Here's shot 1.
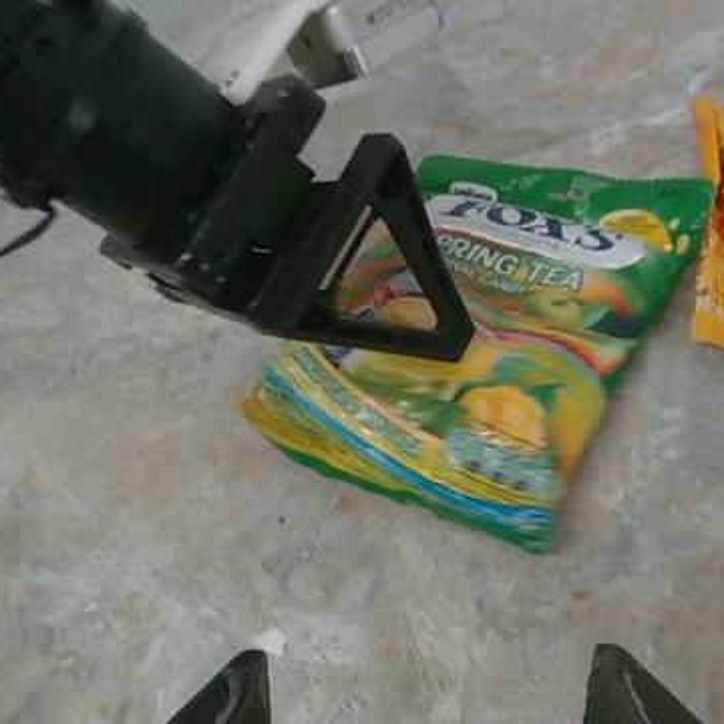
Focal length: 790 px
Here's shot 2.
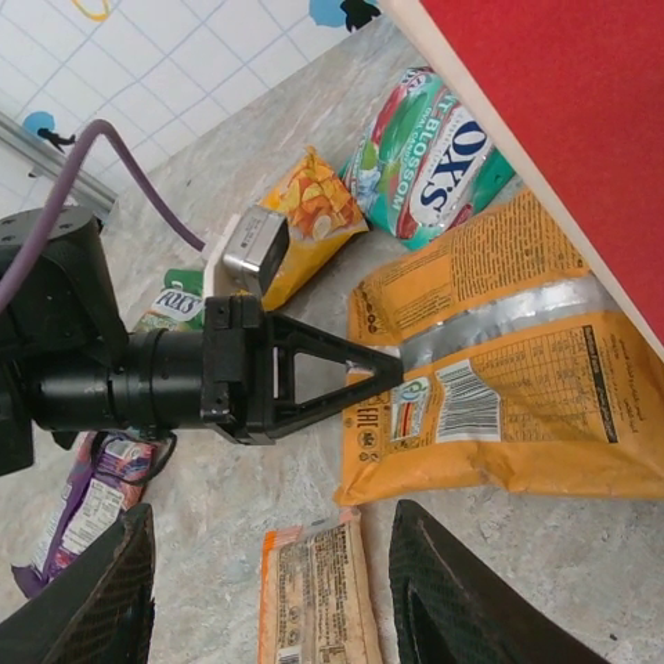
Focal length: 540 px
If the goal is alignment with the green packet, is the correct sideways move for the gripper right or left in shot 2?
Left.
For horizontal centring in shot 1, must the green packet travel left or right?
Left.
